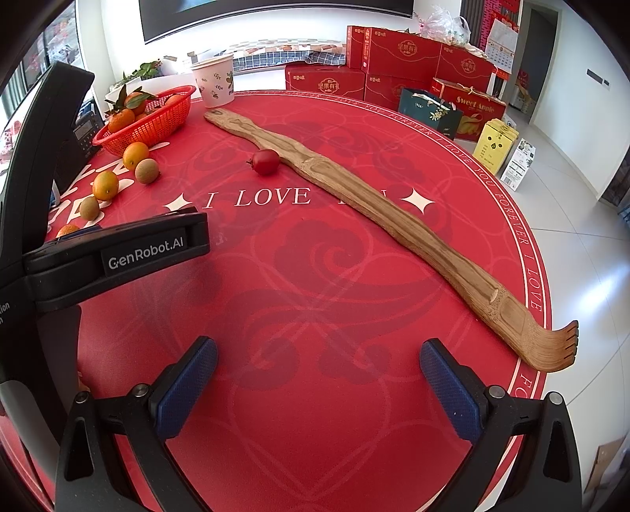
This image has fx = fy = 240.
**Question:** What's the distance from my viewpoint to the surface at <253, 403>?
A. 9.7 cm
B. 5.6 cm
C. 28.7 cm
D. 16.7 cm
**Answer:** A

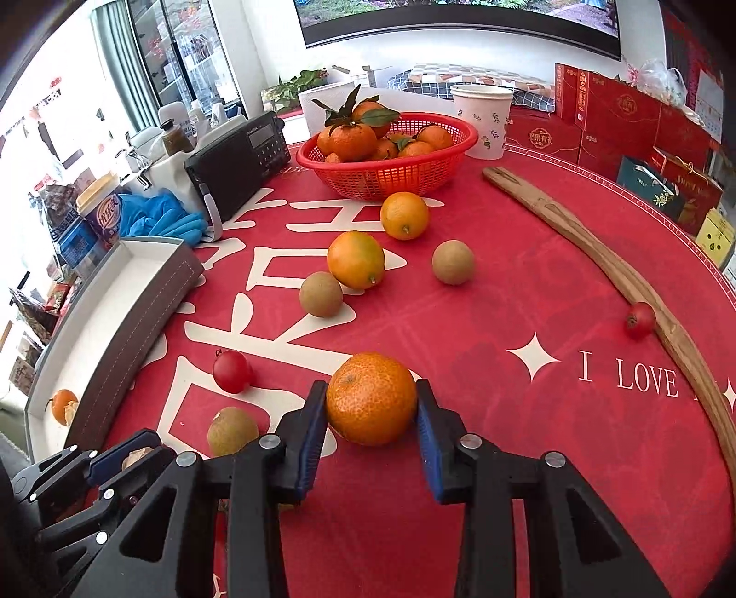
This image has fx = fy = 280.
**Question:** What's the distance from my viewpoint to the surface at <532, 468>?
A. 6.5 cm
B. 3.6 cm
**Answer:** A

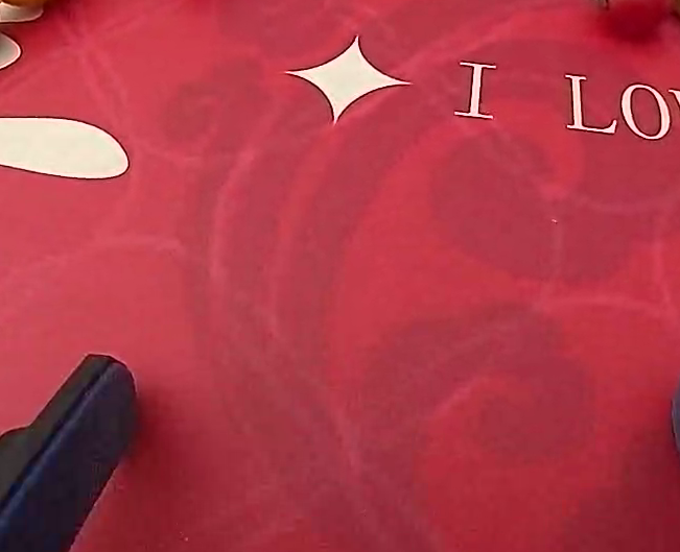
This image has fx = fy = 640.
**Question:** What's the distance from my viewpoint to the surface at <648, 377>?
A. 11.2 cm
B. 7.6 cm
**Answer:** A

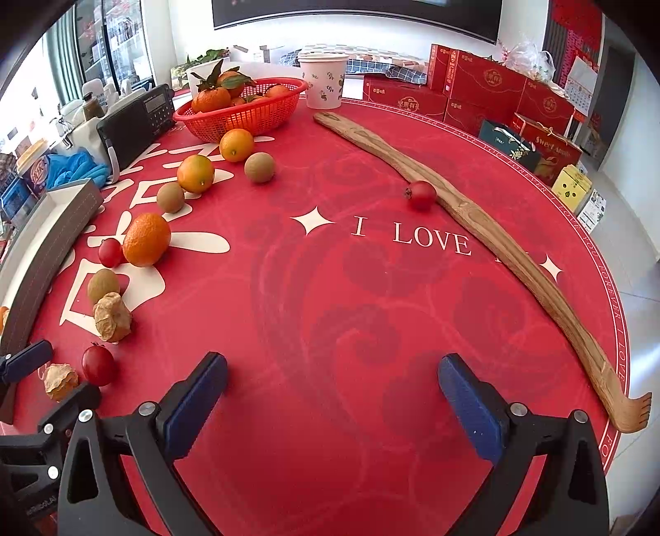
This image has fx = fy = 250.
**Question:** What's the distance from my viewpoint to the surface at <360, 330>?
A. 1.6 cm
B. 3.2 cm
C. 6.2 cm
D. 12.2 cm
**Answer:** D

